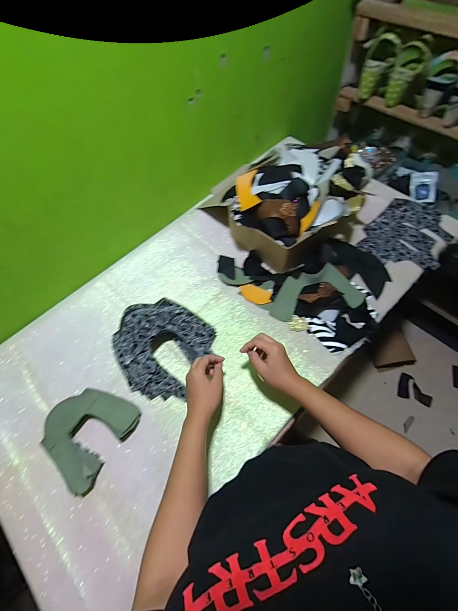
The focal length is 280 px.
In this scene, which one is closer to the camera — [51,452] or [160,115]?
[51,452]

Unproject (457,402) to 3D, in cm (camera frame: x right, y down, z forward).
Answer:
(100.3, 42.6, 121.2)

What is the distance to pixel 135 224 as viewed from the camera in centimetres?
74.4

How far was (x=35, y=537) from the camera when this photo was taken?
0.47 metres

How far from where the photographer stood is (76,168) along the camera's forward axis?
1.895ft

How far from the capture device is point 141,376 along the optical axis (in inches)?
22.46

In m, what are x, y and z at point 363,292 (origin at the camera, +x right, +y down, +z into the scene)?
(0.326, -0.031, 0.667)

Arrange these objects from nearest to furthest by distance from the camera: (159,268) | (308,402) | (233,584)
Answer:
(233,584), (308,402), (159,268)

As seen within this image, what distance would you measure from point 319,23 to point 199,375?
922 millimetres

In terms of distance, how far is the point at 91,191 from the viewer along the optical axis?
2.039 feet

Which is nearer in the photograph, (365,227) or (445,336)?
(365,227)

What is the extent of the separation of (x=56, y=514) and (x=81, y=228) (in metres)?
0.58

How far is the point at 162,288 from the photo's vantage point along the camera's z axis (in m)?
0.72

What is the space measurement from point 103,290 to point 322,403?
0.58 metres

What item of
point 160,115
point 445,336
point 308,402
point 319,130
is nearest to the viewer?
point 308,402

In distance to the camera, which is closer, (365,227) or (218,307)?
(218,307)

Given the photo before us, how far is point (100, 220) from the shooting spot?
67.7cm

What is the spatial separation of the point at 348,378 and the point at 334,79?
1173mm

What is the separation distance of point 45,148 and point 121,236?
252 mm

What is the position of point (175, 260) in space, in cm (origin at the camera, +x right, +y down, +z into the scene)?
(-14.6, -12.3, 75.9)

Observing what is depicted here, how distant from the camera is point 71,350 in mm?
643

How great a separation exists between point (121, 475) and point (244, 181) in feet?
2.29

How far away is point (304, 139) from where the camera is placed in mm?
1006
